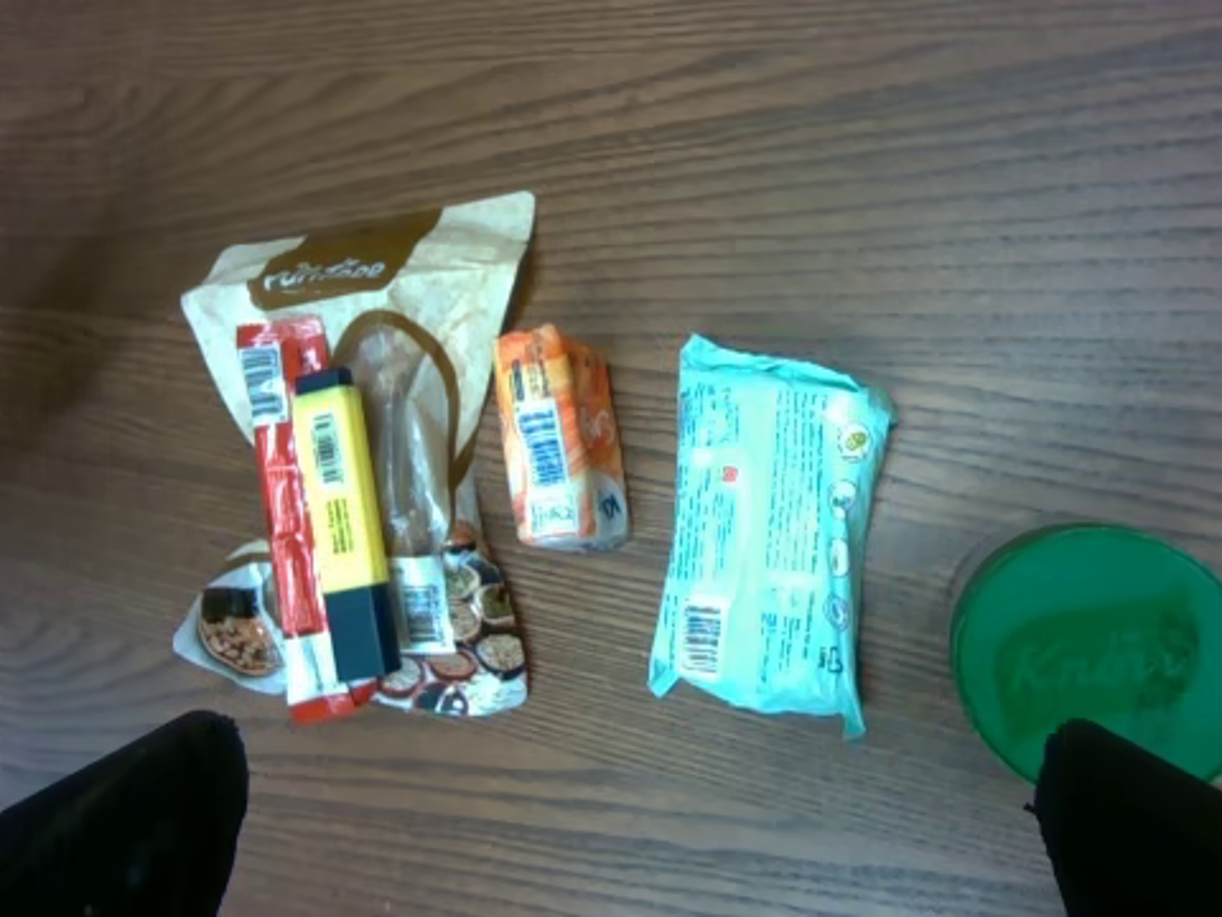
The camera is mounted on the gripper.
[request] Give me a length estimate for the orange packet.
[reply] 7.7 cm
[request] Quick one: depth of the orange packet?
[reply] 28.0 cm
